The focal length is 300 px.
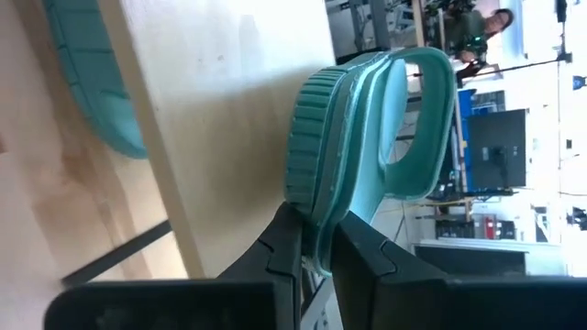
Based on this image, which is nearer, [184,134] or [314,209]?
[314,209]

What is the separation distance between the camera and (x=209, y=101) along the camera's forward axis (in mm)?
129

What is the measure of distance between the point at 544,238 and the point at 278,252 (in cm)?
479.9

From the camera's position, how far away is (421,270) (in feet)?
0.205

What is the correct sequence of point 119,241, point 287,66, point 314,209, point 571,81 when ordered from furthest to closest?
point 571,81 → point 119,241 → point 287,66 → point 314,209

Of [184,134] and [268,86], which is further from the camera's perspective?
[268,86]

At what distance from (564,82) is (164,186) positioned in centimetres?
464.8

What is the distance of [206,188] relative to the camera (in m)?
0.124

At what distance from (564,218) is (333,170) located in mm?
4758

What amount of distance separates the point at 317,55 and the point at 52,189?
211mm

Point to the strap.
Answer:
(431, 110)

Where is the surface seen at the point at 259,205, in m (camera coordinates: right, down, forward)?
(-0.017, 0.022, 0.157)

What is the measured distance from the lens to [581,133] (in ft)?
10.964

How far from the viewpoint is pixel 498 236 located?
390.2 centimetres

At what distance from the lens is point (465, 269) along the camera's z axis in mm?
3978

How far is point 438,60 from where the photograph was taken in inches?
7.21

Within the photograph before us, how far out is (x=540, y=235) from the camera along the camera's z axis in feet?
11.945

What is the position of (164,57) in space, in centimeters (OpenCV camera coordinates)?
(-4.7, -3.9, 11.1)
